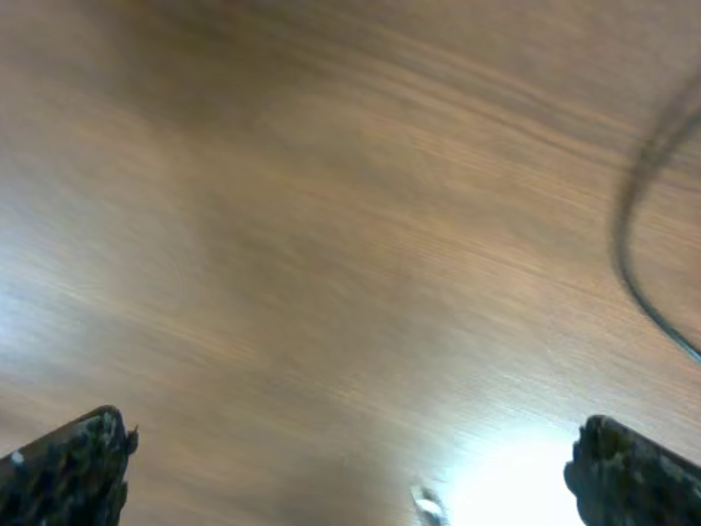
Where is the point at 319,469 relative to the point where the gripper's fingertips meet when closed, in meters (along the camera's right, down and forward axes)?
(-0.019, 0.087, 0.184)

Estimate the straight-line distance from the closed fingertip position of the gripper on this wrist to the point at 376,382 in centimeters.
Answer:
18.8

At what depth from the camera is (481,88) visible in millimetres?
283

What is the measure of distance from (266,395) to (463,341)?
0.121 metres

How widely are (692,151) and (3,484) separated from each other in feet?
1.113

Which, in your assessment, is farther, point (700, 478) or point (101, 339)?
point (101, 339)

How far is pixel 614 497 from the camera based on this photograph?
80 mm

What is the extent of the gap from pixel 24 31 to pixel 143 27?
0.259ft

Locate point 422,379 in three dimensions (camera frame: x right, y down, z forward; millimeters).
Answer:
(43, 68, 278)

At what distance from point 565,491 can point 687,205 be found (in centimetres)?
18.1

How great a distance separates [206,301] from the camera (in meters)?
0.287

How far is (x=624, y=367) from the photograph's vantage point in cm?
27.1

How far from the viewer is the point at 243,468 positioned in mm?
282

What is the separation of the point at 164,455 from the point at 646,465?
278mm

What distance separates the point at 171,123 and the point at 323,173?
100 mm

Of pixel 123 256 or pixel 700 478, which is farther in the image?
pixel 123 256

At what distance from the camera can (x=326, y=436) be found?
0.280m

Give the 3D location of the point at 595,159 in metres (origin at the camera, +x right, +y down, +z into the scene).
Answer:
(0.145, -0.061, 0.277)

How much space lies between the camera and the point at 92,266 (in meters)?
0.292

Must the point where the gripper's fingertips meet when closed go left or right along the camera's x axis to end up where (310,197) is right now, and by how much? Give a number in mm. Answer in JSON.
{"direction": "left", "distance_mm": 25}

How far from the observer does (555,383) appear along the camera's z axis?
273 mm

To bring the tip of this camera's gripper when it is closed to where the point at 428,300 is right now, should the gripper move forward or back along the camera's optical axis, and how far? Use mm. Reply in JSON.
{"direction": "forward", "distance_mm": 185}

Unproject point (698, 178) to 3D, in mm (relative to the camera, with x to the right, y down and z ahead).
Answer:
(205, -49, 273)

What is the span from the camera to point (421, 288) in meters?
0.280
